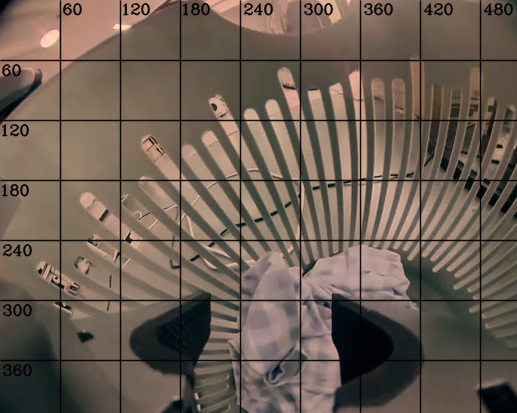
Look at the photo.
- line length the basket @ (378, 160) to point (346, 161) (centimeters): 8.2
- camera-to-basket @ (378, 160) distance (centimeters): 30.5
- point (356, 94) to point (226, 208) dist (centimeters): 93.1
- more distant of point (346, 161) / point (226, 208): point (226, 208)
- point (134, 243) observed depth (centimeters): 59.0
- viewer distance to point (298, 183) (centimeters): 38.4
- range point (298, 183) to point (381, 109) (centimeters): 55.3
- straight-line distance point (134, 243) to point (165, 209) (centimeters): 22.8
